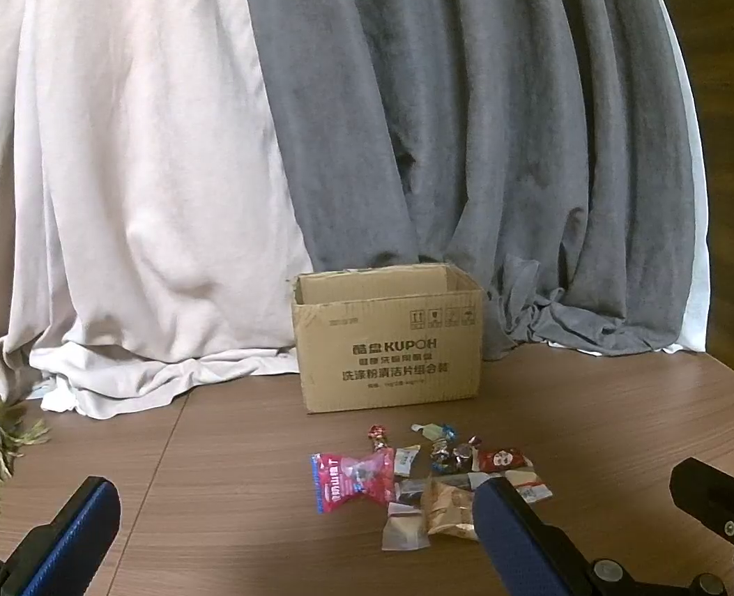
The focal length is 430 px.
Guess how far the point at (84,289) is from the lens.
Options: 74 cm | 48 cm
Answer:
48 cm
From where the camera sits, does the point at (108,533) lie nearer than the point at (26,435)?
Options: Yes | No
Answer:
Yes
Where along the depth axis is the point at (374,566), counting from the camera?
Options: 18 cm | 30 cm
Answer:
30 cm
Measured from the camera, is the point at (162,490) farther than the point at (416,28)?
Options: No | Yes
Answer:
No
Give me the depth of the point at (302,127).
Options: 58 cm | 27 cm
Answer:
58 cm
